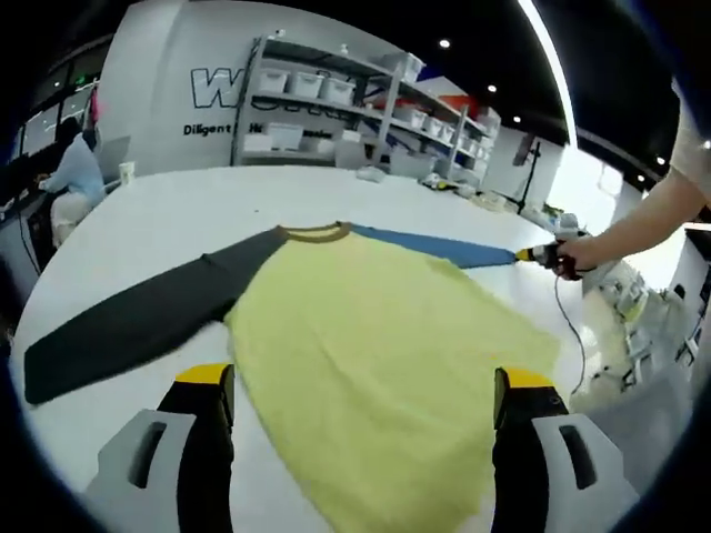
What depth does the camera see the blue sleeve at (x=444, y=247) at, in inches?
About 18.8 inches
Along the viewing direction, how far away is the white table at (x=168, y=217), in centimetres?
About 34.2 centimetres
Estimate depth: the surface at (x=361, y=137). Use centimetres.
About 247.6 centimetres
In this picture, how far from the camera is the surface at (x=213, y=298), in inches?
About 8.3 inches
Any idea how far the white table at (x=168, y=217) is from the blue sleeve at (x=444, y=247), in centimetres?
About 57.5 centimetres
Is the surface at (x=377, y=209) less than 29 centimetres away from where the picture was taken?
Nope
